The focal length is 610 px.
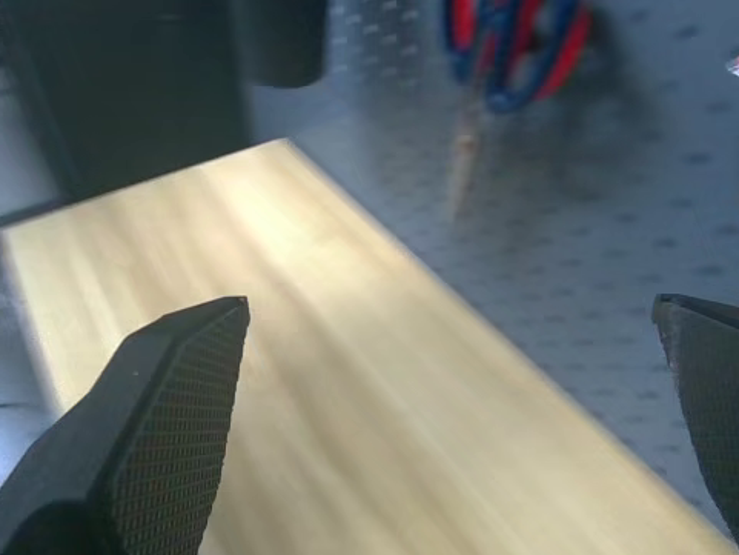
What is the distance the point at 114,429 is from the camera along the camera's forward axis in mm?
65

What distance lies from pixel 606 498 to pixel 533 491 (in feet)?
0.135

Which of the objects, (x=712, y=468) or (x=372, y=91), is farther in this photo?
(x=372, y=91)

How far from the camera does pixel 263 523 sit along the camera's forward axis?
348 mm

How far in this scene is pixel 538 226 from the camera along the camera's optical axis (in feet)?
1.155

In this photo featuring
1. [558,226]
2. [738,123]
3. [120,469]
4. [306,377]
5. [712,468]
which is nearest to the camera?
[120,469]

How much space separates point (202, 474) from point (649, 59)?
0.248 metres

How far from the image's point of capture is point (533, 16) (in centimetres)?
25.8

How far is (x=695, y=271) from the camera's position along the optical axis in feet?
0.903

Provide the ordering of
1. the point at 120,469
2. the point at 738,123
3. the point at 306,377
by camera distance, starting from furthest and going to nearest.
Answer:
the point at 306,377 → the point at 738,123 → the point at 120,469

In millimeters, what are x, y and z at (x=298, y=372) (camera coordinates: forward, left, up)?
(425, 49, -66)

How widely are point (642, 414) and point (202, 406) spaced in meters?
0.320

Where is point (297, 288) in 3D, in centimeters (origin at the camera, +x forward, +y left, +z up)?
(48.6, 5.7, -0.8)

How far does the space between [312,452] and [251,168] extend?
1.083 feet

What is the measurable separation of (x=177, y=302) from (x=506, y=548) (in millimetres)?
296

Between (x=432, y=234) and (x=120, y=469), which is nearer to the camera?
(x=120, y=469)

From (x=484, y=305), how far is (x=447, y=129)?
0.131 m

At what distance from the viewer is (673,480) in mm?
344

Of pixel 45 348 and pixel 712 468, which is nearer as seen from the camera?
pixel 712 468

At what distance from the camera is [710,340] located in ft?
0.281

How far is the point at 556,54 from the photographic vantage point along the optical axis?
254 millimetres

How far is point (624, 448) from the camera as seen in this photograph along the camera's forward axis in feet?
1.208

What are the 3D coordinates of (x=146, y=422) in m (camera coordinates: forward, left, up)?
(0.068, 0.024, -0.016)
